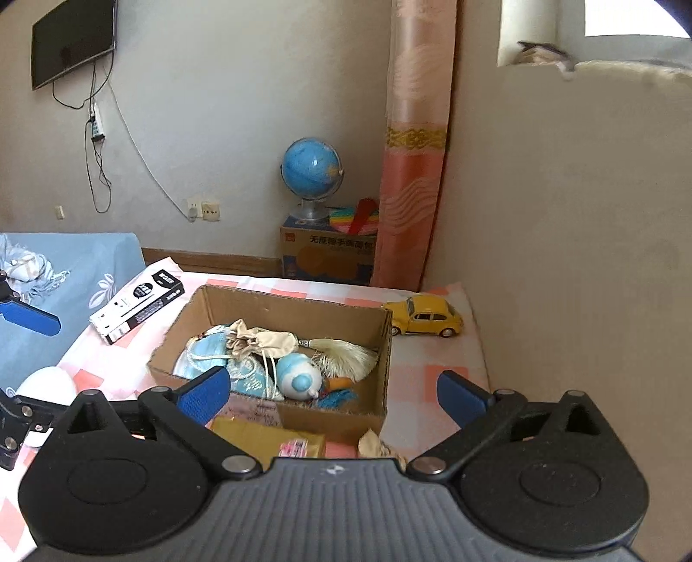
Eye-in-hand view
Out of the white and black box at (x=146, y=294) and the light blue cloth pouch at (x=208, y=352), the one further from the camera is the white and black box.
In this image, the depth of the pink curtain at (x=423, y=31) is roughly 51.0cm.
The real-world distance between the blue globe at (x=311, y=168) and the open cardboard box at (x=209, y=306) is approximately 71.9cm.
